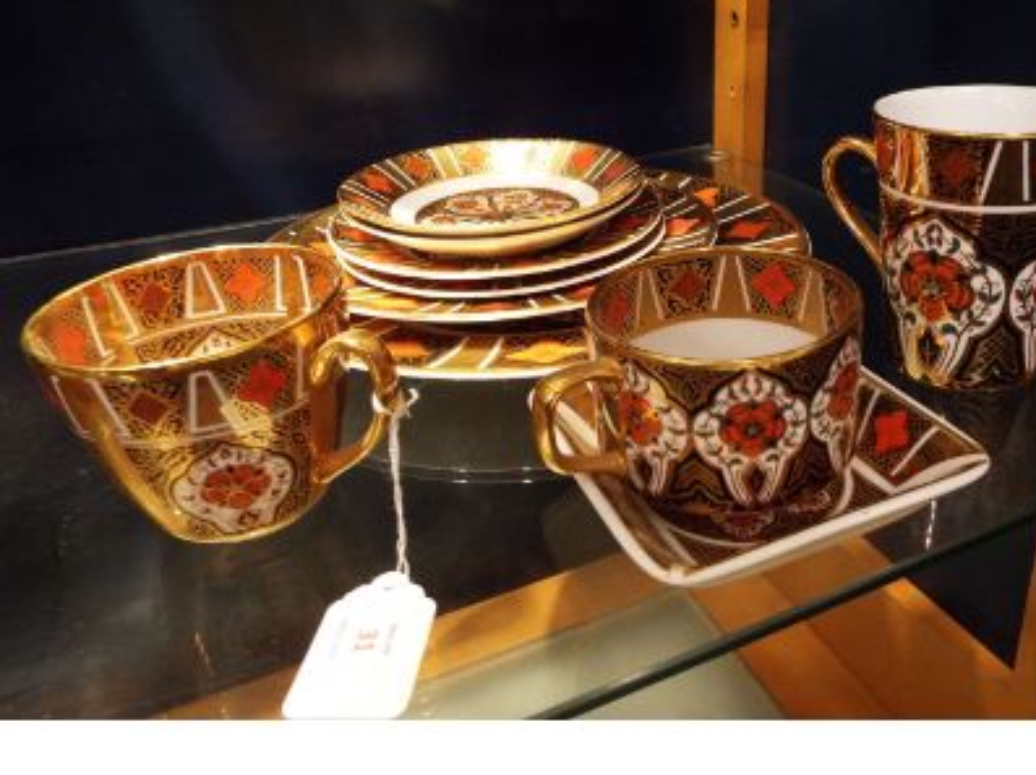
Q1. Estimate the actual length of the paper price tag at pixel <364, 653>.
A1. I'd say 4.7 cm.

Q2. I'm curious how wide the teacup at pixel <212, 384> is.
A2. The teacup at pixel <212, 384>: about 8.4 cm.

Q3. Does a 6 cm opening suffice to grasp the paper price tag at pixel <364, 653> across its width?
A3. yep

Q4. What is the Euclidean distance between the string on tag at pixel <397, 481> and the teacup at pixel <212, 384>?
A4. Straight line: 9.7 cm.

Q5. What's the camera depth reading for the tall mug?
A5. Approximately 46.5 cm.

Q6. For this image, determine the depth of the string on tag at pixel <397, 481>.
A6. It's about 49.5 cm away.

